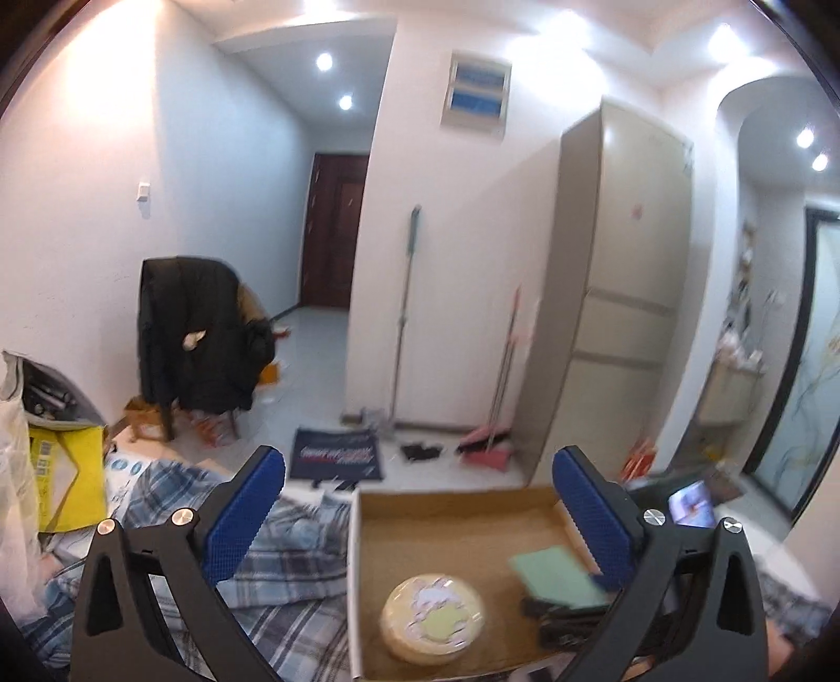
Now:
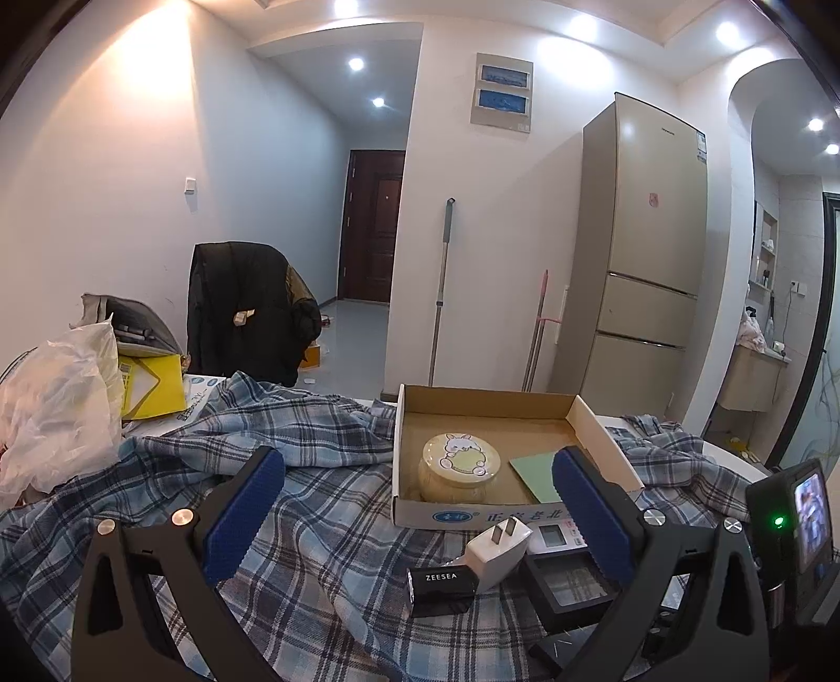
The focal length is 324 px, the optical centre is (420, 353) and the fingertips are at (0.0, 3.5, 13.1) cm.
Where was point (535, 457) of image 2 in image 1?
[520, 556]
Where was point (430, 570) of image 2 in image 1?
out of view
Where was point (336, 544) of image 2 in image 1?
out of view
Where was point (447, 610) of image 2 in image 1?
out of view
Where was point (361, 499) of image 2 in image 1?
[316, 651]
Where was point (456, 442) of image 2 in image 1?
[428, 594]
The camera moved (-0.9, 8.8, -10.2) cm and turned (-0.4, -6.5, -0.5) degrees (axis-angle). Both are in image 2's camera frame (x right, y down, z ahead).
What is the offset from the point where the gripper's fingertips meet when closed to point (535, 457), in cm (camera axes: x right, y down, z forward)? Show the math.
In image 1: (520, 556)
Lens distortion: too large to triangulate
Depth ≈ 33.5 cm
Right of the camera ≈ 13.0 cm
Down from the camera ≈ 11.6 cm
Offset = (right, down, depth) - fingertips = (13.0, 11.6, 33.5) - (0.0, 3.5, 13.1) = (13.0, 8.1, 20.4) cm
Between the fingers? no
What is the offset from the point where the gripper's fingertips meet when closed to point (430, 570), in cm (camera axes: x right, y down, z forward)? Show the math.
In image 1: out of view, so can't triangulate
Depth ≈ 17.5 cm
Right of the camera ≈ 0.7 cm
Down from the camera ≈ 14.0 cm
Offset = (right, down, depth) - fingertips = (0.7, 14.0, 17.5) - (0.0, 3.5, 13.1) = (0.7, 10.5, 4.4) cm
Between the fingers? no
